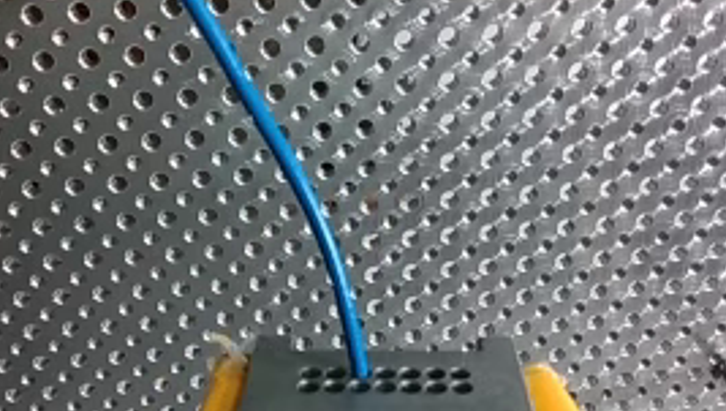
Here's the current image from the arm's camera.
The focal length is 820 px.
Operator: Work out how far point (523, 93) is from the camera's viewpoint. Report lengths in inches. Just the number.
Robot: 15.2
Operator: Is the connector near (387, 398) out past 10 in from the camera? Answer yes or no.
Robot: No.
Operator: What's the range from the camera to point (575, 93)? Report lengths in inches. Just the number.
Robot: 15.3
Operator: Guess how far point (1, 371) is from the lens. Report lengths in inches. Just the number.
Robot: 17.3
Operator: Work out how far point (523, 93) is from the connector near (387, 398). Report lengths in inches. Just the number.
Robot: 11.2
Operator: Kindly provide the distance between point (618, 55) and point (129, 197). Report lengths in inches. Just the number.
Robot: 9.4
Operator: Point (580, 300): more than 10 in from the lens or not? Answer yes or no.
Robot: Yes.
Operator: Could you estimate how far point (618, 55) is from the camera? Report lengths in inches. Just the number.
Robot: 15.0
